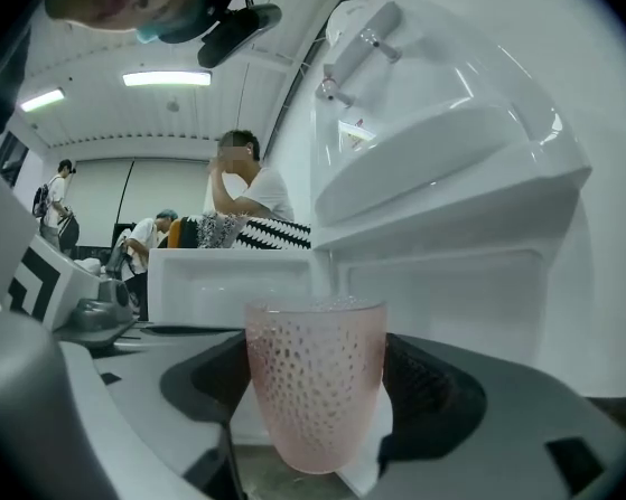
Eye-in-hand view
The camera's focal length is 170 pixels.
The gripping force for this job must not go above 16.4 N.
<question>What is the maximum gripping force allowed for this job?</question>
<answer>The maximum gripping force allowed is 16.4 N.</answer>
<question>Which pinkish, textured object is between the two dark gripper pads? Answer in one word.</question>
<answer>Cup</answer>
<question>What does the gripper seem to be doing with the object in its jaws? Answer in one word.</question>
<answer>Holding</answer>
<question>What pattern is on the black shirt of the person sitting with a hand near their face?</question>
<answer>The seated person's shirt is white, not black.</answer>
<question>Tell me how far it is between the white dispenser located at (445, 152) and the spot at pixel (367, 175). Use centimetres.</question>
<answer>7.4 centimeters.</answer>
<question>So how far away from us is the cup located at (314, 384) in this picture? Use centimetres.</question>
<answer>5.7 centimeters.</answer>
